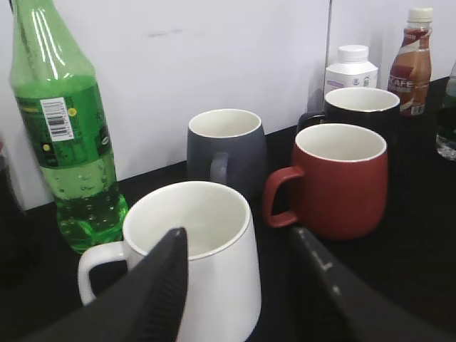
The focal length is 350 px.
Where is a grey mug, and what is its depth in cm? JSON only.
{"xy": [226, 152], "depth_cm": 33.8}
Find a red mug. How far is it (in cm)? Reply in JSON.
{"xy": [340, 182], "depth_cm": 28.7}
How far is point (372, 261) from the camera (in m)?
0.30
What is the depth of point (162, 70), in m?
0.41
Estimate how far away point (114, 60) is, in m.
0.38
